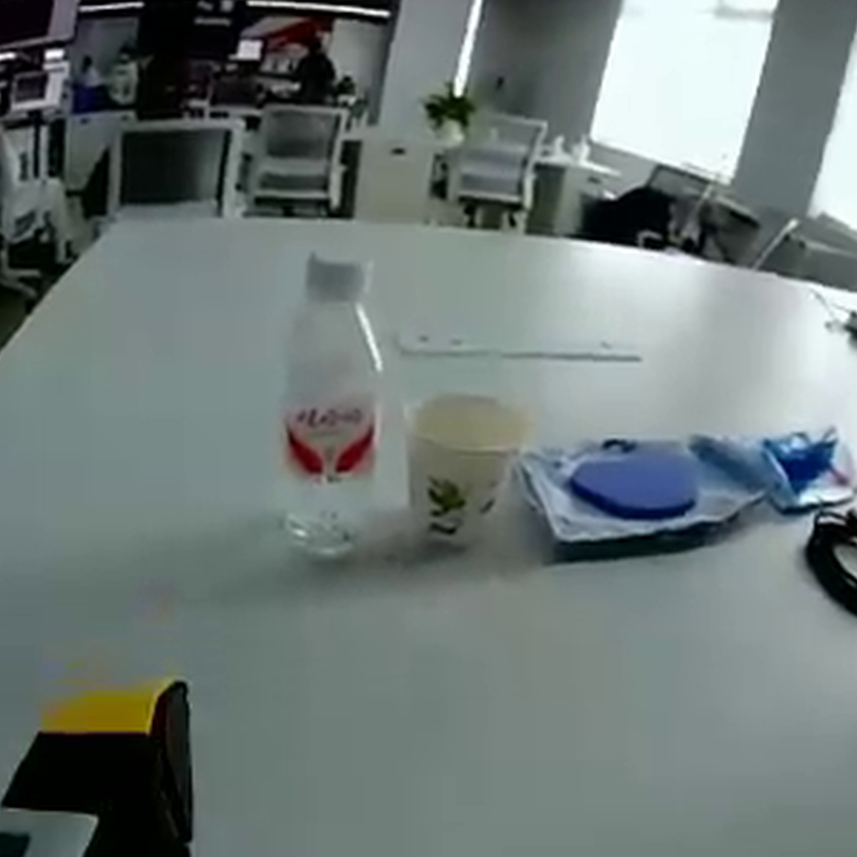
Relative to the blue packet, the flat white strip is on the left in the image.
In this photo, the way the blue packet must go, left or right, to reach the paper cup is left.
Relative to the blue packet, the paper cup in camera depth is closer.
